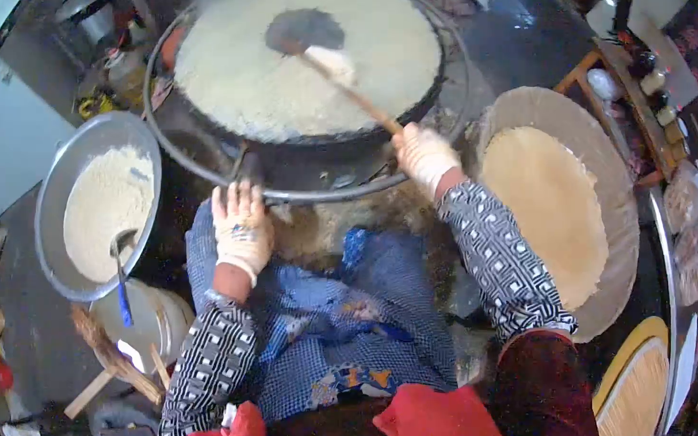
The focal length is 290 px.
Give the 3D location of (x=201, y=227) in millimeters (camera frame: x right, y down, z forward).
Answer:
(-271, 17, 492)

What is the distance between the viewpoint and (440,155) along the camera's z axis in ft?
1.36

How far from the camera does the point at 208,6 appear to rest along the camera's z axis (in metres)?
0.55

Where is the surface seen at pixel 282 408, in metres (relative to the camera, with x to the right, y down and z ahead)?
(-0.084, 0.248, 0.316)

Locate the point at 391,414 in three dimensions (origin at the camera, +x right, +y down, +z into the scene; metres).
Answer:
(0.039, 0.171, 0.212)

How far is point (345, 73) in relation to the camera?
19.53 inches

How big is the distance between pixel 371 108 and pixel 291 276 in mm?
359

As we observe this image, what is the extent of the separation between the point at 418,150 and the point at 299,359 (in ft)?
1.18

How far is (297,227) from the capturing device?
978 millimetres

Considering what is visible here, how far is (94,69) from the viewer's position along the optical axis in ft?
2.46

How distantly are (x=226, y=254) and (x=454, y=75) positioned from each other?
124.1 centimetres

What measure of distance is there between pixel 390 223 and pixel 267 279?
22.11 inches

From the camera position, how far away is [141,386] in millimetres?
456

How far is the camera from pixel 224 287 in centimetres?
37.0

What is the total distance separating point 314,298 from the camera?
0.55 m

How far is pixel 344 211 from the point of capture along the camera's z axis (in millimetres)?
1018
